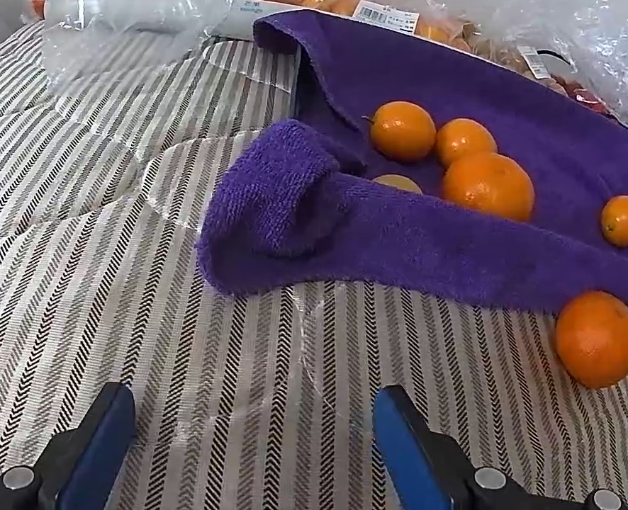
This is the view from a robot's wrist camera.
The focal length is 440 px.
[request] Calculate the distance from the spot at pixel [169, 436] to the spot at pixel [404, 66]. Give it in mm. Tell me briefly.
[reply] Straight line: 280mm.
[request] Calculate the distance from the spot at pixel [362, 43] to the spot at pixel [365, 257]. Give it in mm. Tell me briefly.
[reply] Straight line: 195mm.
[request] Calculate the distance from the spot at pixel [419, 501] to the spot at pixel [94, 220]. Give it in mm. Tell me briefly.
[reply] Straight line: 150mm.
[request] How far into the scene is the spot at pixel [362, 43], counting from the camera? Give it in mm. Tell me briefly.
[reply] That's 281mm.
[request] Please tell me the depth of the spot at pixel [419, 501] as seen from the camera. Give it in mm. Tell me briefly.
[reply] 73mm from the camera.
